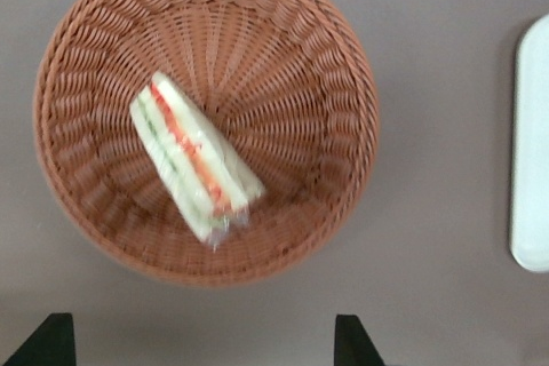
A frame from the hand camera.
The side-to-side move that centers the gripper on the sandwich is 24 mm to the left.
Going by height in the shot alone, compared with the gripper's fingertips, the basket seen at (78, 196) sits higher.
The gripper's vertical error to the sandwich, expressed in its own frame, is 38 mm up.
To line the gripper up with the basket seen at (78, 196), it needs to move 134 mm to the left.
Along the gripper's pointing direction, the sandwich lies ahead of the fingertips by 188 mm.
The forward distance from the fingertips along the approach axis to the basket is 240 mm.
